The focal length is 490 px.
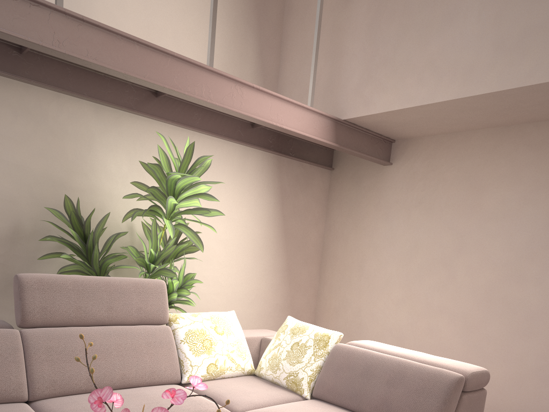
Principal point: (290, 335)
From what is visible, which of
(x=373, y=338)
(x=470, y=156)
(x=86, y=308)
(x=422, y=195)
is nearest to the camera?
(x=86, y=308)

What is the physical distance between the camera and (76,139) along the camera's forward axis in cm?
319

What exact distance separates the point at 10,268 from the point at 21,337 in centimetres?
103

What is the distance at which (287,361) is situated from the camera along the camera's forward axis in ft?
9.37

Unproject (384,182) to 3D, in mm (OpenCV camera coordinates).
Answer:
(829, -1367, 4323)

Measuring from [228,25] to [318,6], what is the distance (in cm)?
82

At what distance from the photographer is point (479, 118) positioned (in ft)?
11.2

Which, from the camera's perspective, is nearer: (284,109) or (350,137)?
(284,109)

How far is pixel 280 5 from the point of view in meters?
4.16

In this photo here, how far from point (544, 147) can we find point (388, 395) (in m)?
2.24

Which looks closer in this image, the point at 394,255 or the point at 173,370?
the point at 173,370

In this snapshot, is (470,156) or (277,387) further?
(470,156)

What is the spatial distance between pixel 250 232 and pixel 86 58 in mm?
1989

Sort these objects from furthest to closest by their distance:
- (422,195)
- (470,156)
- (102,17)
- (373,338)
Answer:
1. (373,338)
2. (422,195)
3. (470,156)
4. (102,17)

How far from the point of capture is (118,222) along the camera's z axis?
3472 millimetres

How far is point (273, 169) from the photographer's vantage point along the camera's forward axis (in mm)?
4312

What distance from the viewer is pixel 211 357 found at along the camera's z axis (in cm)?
283

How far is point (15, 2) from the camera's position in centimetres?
225

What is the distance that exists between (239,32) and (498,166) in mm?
2322

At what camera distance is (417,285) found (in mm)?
4110

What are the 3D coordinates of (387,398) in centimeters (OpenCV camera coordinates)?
(48, 31, 238)

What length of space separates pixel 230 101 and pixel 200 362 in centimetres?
168

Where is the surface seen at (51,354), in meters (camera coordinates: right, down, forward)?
(-1.14, 0.09, 2.31)
